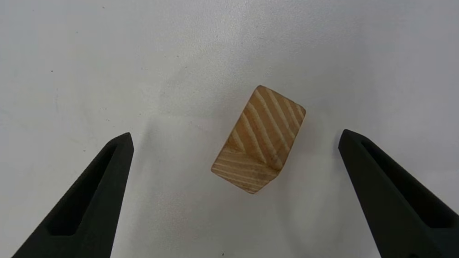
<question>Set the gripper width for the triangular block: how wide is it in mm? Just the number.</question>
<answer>25</answer>
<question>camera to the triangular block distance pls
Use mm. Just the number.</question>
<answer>120</answer>
